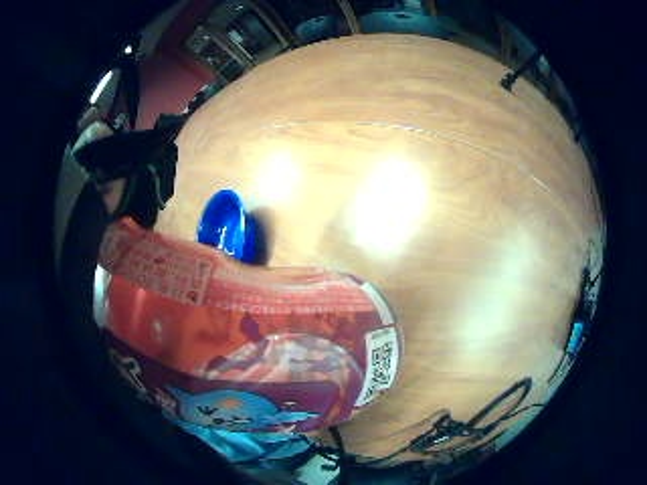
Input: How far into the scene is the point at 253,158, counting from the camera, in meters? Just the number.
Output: 0.291
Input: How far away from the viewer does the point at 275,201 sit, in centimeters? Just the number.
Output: 24.5
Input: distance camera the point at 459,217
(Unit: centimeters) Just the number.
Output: 14.1
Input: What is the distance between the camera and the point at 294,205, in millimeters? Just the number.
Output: 232
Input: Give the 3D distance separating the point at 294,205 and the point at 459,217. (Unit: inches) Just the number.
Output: 8.9
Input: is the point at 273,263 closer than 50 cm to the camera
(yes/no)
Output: yes
